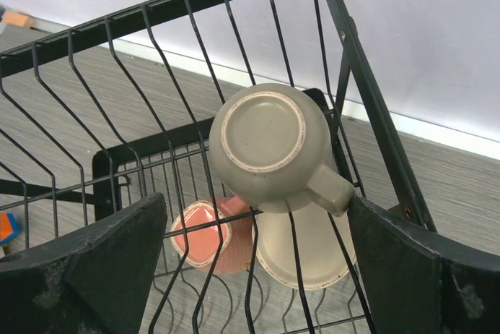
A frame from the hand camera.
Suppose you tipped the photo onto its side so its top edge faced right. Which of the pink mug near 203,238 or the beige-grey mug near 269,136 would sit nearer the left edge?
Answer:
The pink mug.
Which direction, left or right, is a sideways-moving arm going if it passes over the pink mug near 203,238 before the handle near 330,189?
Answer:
Right.
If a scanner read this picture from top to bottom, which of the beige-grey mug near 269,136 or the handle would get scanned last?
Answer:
The handle.
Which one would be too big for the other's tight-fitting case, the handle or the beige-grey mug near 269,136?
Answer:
The beige-grey mug.
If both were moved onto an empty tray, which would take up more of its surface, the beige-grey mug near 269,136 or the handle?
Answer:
The beige-grey mug.
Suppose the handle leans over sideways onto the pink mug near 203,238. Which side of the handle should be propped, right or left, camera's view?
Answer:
Left.
